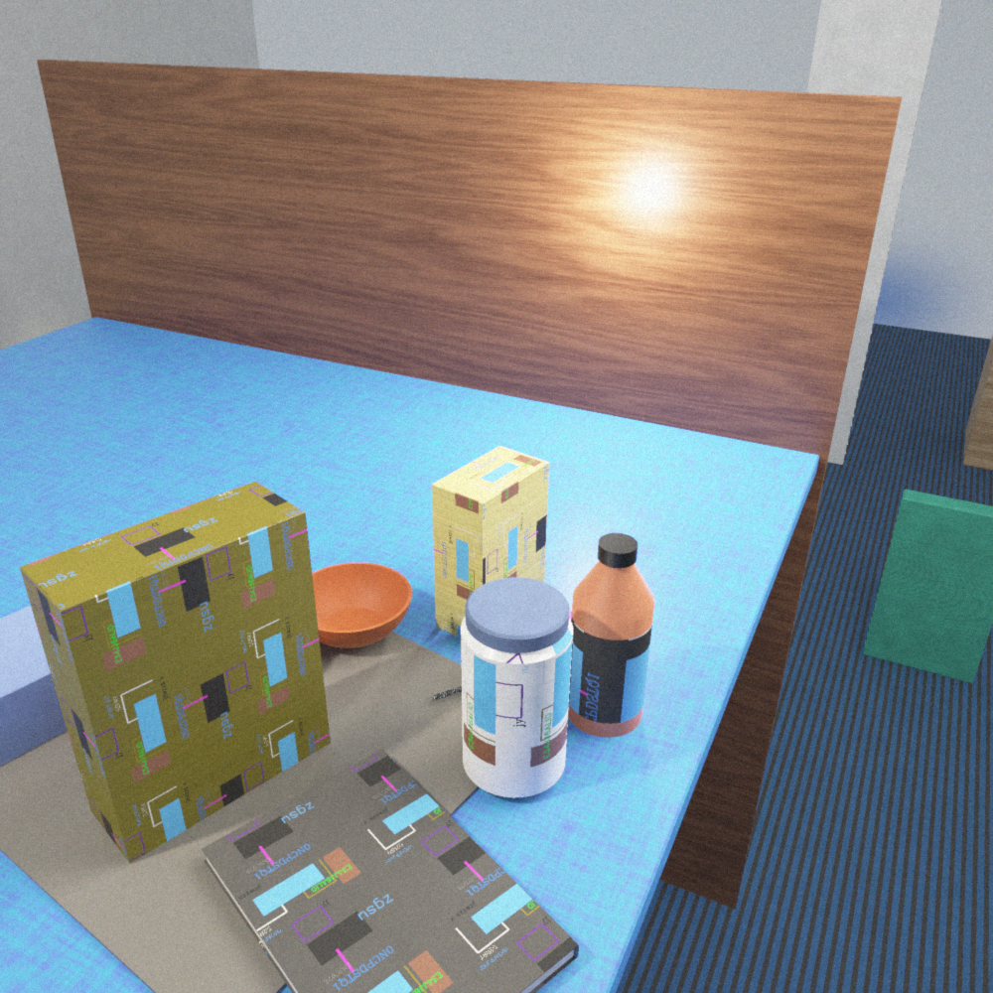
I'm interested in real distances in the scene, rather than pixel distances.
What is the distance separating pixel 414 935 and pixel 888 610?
1913 millimetres

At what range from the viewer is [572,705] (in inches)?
29.13

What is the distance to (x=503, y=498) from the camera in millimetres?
782

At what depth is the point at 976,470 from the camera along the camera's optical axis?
10.447 ft

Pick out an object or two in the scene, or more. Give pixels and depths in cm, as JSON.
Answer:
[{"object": "jar", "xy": [515, 685], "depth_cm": 61.4}, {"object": "box", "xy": [184, 659], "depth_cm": 59.0}]

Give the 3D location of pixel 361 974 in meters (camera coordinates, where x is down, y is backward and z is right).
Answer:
(0.284, -0.536, -0.080)

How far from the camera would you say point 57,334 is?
5.279ft

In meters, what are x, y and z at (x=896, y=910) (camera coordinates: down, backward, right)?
(0.748, -1.631, 0.723)

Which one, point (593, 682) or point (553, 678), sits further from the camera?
point (593, 682)

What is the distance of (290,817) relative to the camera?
2.096 ft

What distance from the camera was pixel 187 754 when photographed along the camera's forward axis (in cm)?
62.0

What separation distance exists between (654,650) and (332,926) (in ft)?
1.271

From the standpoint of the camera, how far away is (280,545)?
61.4cm

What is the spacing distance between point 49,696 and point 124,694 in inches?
7.35

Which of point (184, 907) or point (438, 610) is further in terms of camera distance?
point (438, 610)

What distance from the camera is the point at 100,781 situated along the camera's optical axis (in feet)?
1.957

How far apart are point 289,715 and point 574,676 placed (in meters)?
0.224
